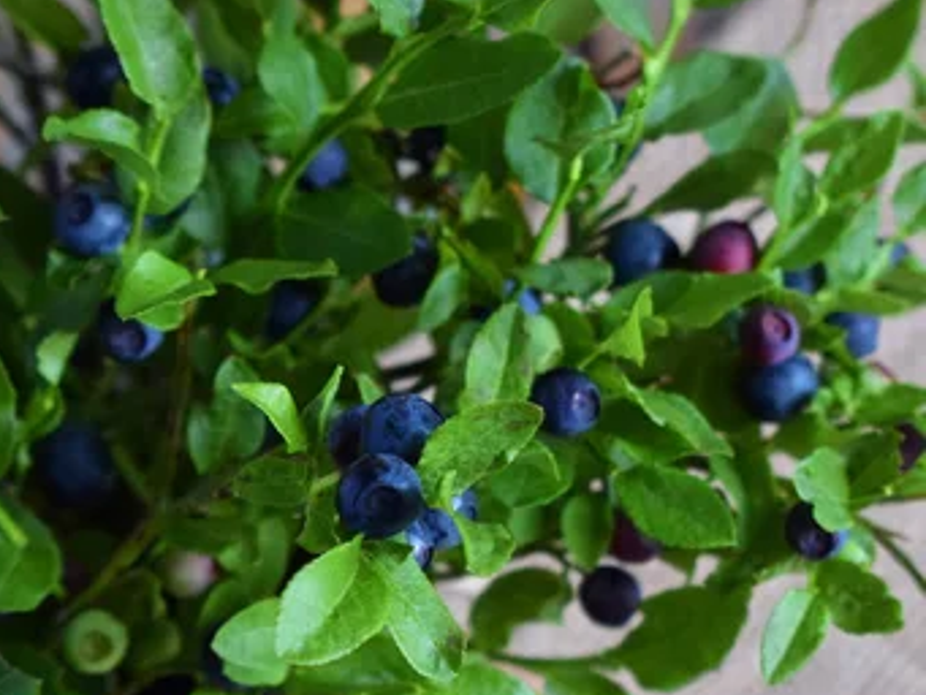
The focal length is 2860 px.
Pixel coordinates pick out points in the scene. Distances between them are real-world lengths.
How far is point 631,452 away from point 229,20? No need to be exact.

9 centimeters.

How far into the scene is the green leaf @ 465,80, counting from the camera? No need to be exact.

37 centimeters.

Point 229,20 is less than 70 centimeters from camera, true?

Yes.

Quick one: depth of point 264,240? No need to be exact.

41 centimeters.

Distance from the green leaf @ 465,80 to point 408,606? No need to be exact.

8 centimeters.

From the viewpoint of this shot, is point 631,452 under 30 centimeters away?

No.

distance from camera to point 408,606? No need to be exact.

34 centimeters.

